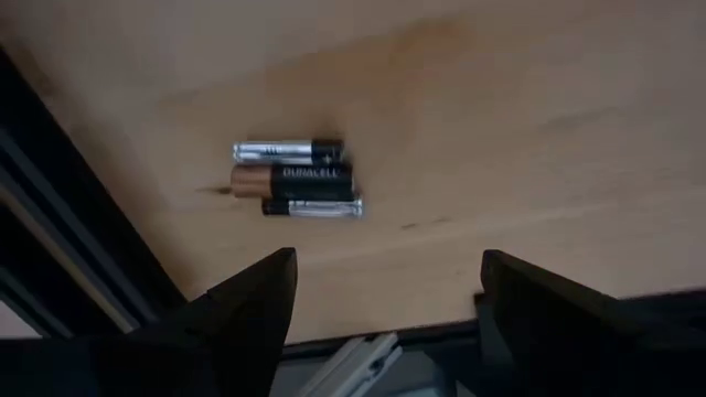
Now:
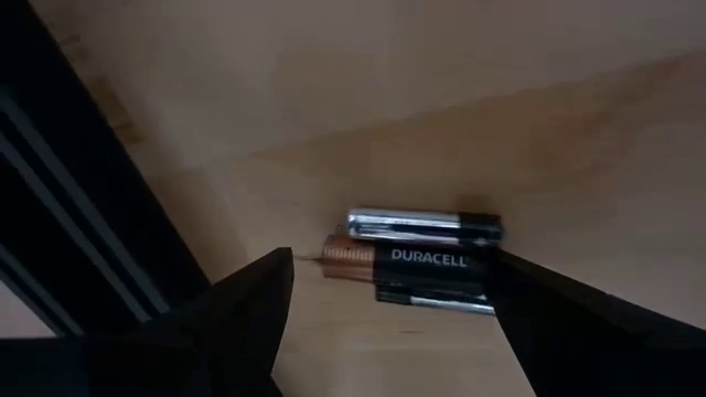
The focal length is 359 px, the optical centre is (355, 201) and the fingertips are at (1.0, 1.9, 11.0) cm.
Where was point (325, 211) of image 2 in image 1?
[219, 146]
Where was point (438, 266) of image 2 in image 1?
[318, 178]
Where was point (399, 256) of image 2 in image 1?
[289, 173]
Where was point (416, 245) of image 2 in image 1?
[291, 164]
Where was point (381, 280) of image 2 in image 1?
[279, 192]
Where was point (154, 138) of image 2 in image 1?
[66, 90]
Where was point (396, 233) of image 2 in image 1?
[270, 158]
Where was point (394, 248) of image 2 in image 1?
[285, 167]
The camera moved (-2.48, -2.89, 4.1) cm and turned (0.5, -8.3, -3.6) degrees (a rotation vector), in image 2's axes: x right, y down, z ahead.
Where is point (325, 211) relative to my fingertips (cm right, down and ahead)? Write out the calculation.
Match in image 1: (219, 146)
Lens distortion: small
Corrected for the turn = (219, 146) rotated by (-0.5, 8.3, 3.6) degrees = (279, 145)
Shift in y = 145 − 211 = -66 px
Pixels from centre = 145 − 201 = -56 px
Depth = (focal length × move down − pixels from centre × move ahead) ÷ shift = (359 × (-2.89) − (-56) × 4.1) ÷ (-66) = (-1037.51 − (-229.6)) ÷ (-66) = -807.91 ÷ (-66) = 12.2 cm
Right of the camera = (x − centre x) × depth ÷ focal length = (325 − 355) × 12.2 ÷ 359 = -1.0 cm
Down from the camera = (y − centre y) × depth ÷ focal length = (211 − 201) × 12.2 ÷ 359 = 0.3 cm
Offset = (right, down, depth) − fingertips = (-1.0, 0.3, 12.2) − (1.0, 1.9, 11.0) = (-2.0, -1.6, 1.2) cm
Between the fingers? no
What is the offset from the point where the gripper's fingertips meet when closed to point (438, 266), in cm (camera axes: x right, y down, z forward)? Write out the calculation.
Match in image 1: (318, 178)
Lens distortion: small
Corrected for the turn = (318, 178) rotated by (-0.5, 8.3, 3.6) degrees = (372, 181)
Shift in y = 181 − 266 = -85 px
Pixels from centre = 181 − 201 = -20 px
Depth = (focal length × move down − pixels from centre × move ahead) ÷ shift = (359 × (-2.89) − (-20) × 4.1) ÷ (-85) = (-1037.51 − (-82)) ÷ (-85) = -955.51 ÷ (-85) = 11.2 cm
Right of the camera = (x − centre x) × depth ÷ focal length = (438 − 355) × 11.2 ÷ 359 = 2.6 cm
Down from the camera = (y − centre y) × depth ÷ focal length = (266 − 201) × 11.2 ÷ 359 = 2.0 cm
Offset = (right, down, depth) − fingertips = (2.6, 2.0, 11.2) − (1.0, 1.9, 11.0) = (1.6, 0.1, 0.2) cm
Between the fingers? yes
